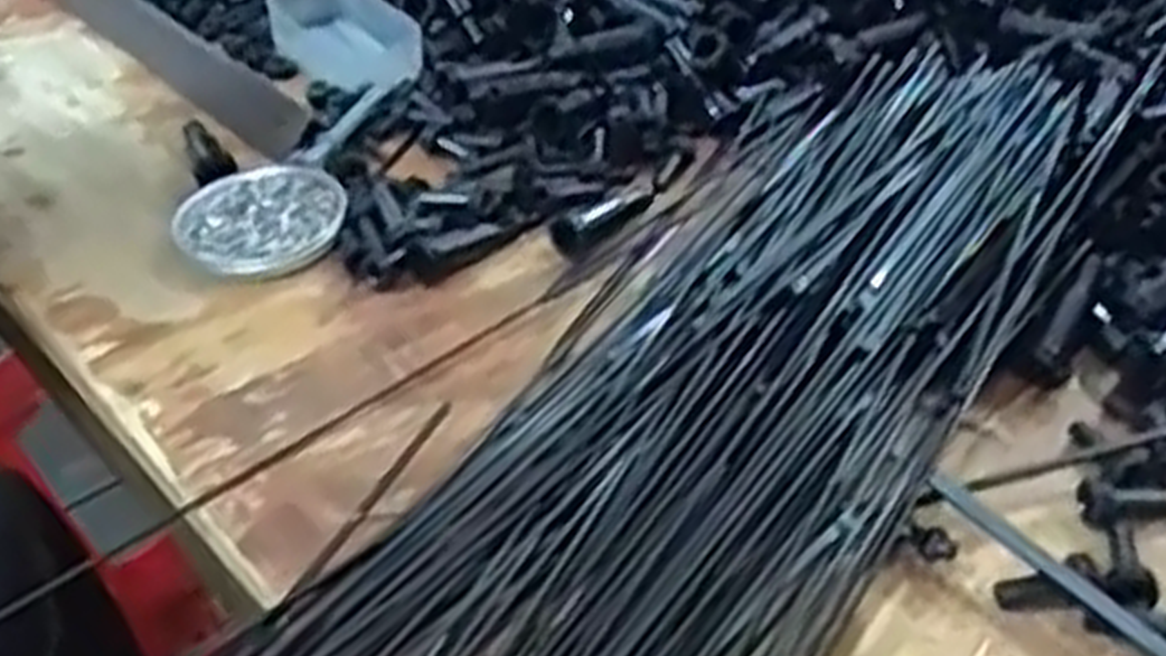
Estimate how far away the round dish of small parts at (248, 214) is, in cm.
76.1
